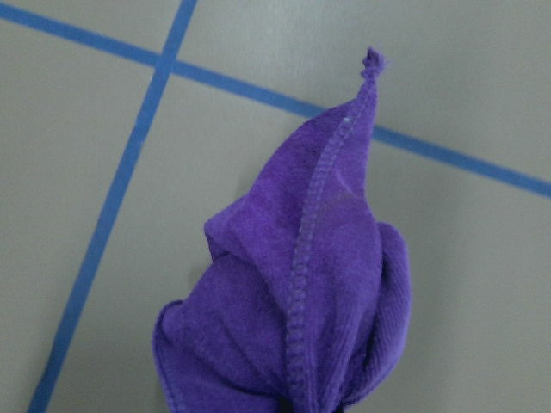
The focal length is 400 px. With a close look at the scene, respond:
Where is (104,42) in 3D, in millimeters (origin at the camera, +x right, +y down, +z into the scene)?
(-110, -104, 255)

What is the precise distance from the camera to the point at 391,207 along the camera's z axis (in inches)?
9.94

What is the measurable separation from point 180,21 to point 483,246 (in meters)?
0.243

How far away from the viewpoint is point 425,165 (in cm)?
25.7

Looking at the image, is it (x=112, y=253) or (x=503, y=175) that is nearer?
(x=112, y=253)

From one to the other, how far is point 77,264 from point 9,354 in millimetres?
63

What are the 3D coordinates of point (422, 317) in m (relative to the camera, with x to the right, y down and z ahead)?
(0.090, 0.069, 0.245)

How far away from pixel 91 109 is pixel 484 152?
25.3cm

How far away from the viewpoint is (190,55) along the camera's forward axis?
0.842ft

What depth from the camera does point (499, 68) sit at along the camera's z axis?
268mm

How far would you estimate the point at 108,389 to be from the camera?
0.230m

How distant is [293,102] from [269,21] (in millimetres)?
57

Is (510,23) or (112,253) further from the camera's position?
(510,23)

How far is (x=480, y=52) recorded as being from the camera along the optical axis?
0.881ft

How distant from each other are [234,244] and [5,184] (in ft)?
0.521

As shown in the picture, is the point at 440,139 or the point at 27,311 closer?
the point at 27,311

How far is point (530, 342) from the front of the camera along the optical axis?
24.8cm

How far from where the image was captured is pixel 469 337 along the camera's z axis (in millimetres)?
246

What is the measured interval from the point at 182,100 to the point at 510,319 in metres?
0.249

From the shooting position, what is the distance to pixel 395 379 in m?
0.240

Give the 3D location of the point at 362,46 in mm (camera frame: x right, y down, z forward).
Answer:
(57, -105, 264)
